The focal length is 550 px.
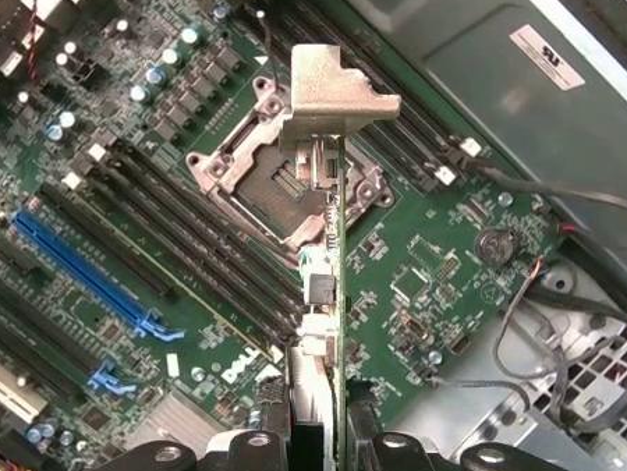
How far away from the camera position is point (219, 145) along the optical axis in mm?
301

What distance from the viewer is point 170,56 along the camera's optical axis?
0.953 ft

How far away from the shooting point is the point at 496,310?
33.0cm

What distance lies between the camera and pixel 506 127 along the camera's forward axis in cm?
28.8

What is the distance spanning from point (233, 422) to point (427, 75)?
0.745ft

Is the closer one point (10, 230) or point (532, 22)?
point (532, 22)

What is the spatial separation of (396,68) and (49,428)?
0.286 m

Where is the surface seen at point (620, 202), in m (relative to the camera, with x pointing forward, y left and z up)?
(0.234, -0.127, 0.014)

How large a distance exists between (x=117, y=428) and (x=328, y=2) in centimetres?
27.2

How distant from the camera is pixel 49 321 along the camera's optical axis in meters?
0.305

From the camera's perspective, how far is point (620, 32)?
165mm

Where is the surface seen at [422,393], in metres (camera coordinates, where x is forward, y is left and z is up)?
(0.351, -0.069, -0.101)

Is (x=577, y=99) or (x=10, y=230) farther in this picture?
(x=10, y=230)

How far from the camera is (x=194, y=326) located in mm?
314

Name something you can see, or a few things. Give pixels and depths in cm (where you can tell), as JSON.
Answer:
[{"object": "gpu", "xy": [319, 319]}, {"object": "square silver processor socket", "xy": [241, 174], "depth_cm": 30.1}]

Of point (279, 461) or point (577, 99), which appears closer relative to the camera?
point (279, 461)

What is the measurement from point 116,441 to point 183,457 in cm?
25.5

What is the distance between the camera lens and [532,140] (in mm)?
277
